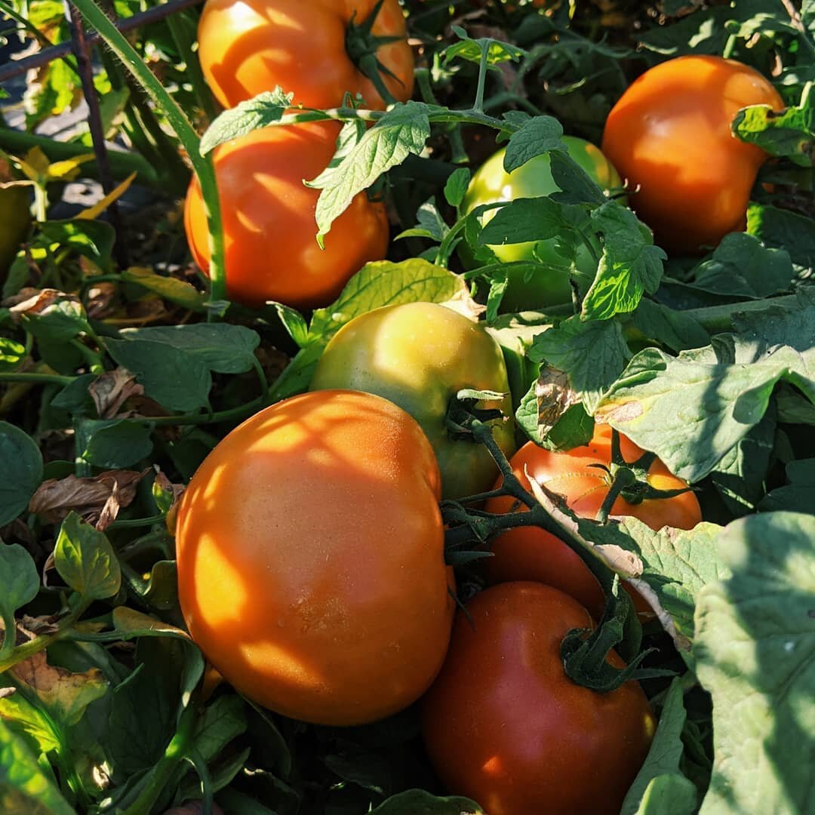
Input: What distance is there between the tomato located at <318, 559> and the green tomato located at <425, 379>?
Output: Estimated: 9 cm.
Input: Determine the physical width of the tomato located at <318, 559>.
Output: I'd put it at 9 cm.
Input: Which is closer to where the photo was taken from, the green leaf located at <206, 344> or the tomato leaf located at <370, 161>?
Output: Looks like the tomato leaf.
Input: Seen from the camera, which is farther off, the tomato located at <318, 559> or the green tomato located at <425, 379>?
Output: I think the green tomato.
